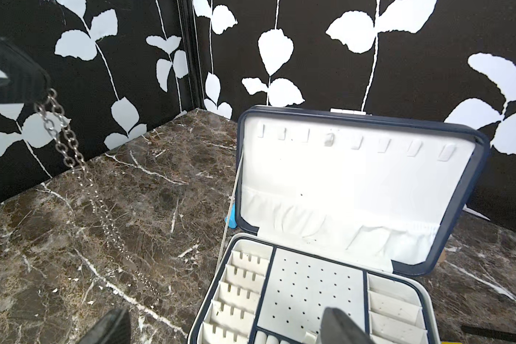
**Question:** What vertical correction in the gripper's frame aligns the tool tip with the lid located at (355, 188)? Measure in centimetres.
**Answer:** Down: 4.5 centimetres.

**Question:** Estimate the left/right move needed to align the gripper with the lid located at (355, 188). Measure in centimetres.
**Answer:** Right: 14.8 centimetres.

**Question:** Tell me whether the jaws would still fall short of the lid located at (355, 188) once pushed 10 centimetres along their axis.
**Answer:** Yep.

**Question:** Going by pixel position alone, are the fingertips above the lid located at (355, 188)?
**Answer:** Nope.

